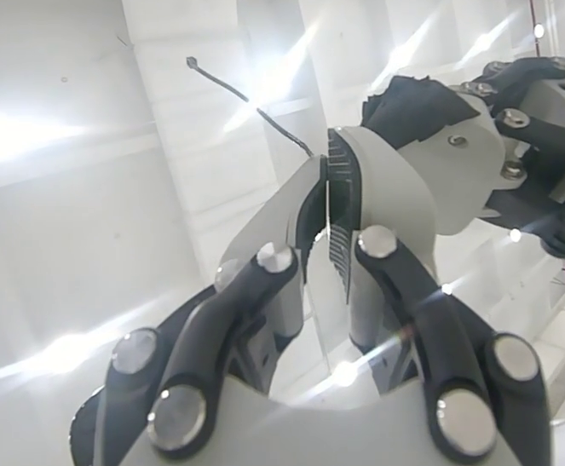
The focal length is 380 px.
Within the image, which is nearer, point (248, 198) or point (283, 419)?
point (283, 419)

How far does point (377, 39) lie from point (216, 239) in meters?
4.082

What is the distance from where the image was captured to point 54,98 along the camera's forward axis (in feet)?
14.776

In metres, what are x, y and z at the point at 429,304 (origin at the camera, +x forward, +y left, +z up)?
(0.077, -0.029, -0.013)

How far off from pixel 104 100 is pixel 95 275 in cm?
224.4

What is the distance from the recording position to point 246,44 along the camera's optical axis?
17.924ft

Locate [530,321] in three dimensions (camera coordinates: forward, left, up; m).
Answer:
(7.266, -4.768, -1.625)

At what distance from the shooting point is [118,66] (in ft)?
15.859

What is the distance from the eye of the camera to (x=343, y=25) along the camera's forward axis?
5.365m

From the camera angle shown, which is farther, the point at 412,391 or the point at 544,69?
the point at 544,69

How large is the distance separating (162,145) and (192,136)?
0.440 m

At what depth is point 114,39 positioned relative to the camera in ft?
15.459

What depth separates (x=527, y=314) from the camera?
7212 mm

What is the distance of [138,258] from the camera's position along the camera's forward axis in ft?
18.645

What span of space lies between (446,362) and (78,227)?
5.617 metres

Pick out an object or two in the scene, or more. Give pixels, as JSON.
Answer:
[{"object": "zip tie", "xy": [245, 105]}]

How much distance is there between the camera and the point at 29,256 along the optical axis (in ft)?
15.941
